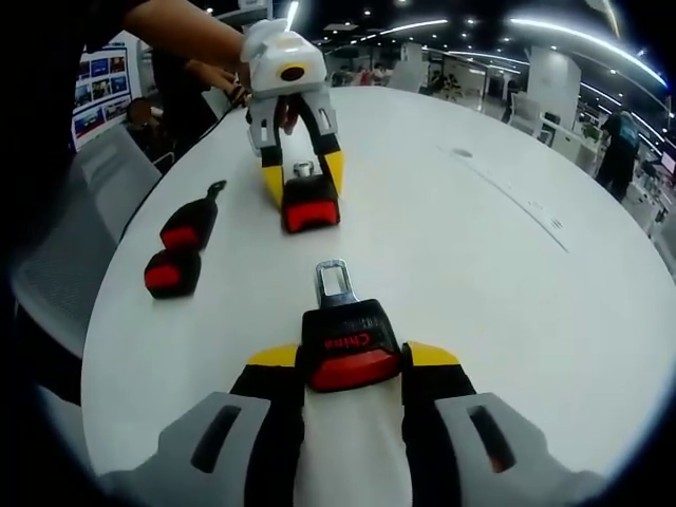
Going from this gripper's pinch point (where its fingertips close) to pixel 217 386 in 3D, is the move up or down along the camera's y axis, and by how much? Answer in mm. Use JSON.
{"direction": "down", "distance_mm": 24}

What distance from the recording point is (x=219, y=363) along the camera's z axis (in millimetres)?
117

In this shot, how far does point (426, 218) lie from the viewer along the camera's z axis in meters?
0.211

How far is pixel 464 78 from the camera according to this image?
337.8cm

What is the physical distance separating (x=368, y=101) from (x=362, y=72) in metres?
4.988

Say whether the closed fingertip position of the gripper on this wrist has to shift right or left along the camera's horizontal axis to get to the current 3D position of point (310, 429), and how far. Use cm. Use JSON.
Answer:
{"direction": "left", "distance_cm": 2.3}

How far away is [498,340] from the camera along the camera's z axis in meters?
0.117

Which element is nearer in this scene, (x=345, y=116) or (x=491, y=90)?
(x=345, y=116)

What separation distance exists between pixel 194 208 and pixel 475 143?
0.546 m

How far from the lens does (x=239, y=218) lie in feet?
0.751

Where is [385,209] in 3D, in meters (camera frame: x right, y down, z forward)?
(0.041, -0.042, 0.223)

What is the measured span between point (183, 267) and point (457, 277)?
0.219m

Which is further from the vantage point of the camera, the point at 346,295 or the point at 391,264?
the point at 391,264

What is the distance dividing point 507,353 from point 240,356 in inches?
6.96

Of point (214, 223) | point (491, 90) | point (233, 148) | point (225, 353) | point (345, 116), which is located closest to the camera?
point (225, 353)

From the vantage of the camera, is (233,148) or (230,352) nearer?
(230,352)

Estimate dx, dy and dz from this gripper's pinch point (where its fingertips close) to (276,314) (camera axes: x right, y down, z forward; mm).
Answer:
(-51, -18, 19)

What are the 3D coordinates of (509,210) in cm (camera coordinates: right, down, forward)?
(20.3, -5.0, 21.9)

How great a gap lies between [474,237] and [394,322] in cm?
12.1

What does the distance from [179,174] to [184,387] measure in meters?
0.461

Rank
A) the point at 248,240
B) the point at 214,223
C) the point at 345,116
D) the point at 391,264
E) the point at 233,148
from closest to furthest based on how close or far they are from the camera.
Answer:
1. the point at 391,264
2. the point at 248,240
3. the point at 214,223
4. the point at 233,148
5. the point at 345,116

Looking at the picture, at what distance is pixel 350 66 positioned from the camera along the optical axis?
14.404ft

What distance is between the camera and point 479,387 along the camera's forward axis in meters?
0.098

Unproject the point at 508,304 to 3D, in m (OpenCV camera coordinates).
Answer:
(0.125, 0.041, 0.135)

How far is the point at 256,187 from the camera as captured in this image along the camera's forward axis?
0.277 meters

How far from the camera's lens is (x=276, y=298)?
15.4 cm

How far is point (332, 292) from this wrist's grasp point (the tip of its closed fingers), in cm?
4.6
